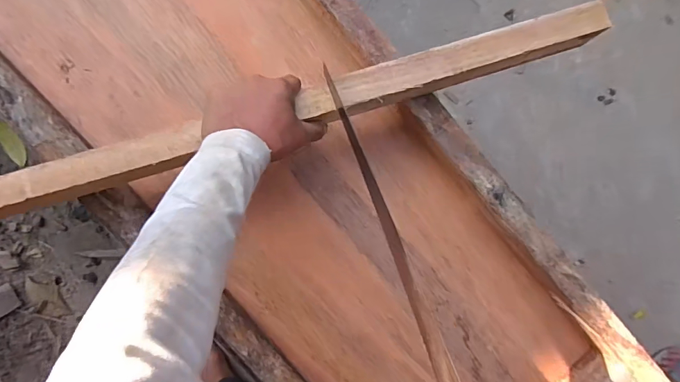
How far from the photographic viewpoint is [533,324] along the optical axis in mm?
666

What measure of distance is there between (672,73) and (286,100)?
1290 millimetres

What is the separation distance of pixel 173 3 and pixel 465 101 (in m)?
0.794

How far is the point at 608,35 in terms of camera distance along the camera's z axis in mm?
1152

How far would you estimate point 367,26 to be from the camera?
21.12 inches

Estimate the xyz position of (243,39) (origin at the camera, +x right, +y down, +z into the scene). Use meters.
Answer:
(-0.127, -0.200, 0.563)

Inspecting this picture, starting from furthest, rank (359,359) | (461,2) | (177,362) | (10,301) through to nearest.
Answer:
1. (461,2)
2. (10,301)
3. (359,359)
4. (177,362)

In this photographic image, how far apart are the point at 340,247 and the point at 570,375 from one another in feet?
1.269

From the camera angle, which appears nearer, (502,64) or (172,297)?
(172,297)

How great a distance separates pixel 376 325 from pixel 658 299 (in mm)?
1124

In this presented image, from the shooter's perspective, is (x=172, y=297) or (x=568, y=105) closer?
(x=172, y=297)

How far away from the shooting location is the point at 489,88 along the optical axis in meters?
1.109

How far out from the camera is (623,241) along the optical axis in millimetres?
1290

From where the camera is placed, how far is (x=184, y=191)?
0.359 metres

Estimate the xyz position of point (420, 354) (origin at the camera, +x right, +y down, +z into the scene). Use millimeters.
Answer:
(111, 231, 634)

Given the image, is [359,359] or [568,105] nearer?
[359,359]

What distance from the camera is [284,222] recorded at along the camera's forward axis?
59.8 cm

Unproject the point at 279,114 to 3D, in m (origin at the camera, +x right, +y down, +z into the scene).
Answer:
(-0.062, -0.077, 0.434)

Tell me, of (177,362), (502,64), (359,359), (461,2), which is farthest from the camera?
(461,2)

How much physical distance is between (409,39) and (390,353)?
2.551 feet

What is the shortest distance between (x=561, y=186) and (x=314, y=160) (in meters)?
0.930

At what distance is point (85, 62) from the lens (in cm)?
53.0

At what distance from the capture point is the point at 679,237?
131.4 cm
